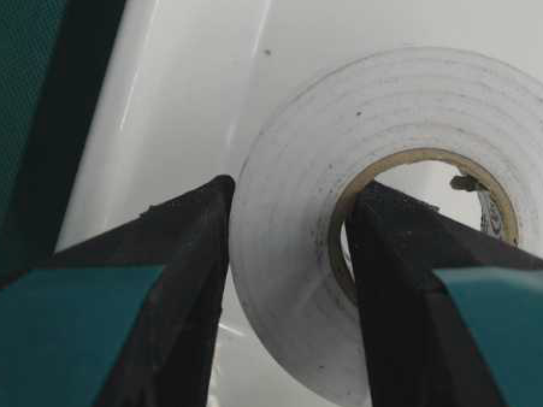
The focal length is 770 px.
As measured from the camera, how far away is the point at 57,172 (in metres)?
0.23

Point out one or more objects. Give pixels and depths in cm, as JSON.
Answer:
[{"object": "white tape", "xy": [423, 101], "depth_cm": 13.2}]

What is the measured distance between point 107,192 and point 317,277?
80mm

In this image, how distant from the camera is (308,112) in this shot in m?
0.14

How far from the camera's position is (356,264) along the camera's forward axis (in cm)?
14.1

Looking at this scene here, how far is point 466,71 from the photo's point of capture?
13.0cm

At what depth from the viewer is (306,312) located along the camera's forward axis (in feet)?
0.46

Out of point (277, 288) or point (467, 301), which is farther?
point (277, 288)

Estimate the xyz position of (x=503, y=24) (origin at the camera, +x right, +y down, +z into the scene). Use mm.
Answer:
(63, -49, 207)

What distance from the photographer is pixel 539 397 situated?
2.85 inches

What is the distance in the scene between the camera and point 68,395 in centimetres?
7.7

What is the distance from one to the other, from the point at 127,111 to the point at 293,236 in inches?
3.04

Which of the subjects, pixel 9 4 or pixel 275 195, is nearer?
pixel 275 195

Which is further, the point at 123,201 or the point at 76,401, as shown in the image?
the point at 123,201

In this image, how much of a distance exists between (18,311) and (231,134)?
131 millimetres

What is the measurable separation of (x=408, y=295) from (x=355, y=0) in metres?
0.13

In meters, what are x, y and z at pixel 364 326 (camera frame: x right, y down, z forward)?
(0.016, 0.022, 0.136)

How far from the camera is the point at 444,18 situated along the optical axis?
20.9 centimetres
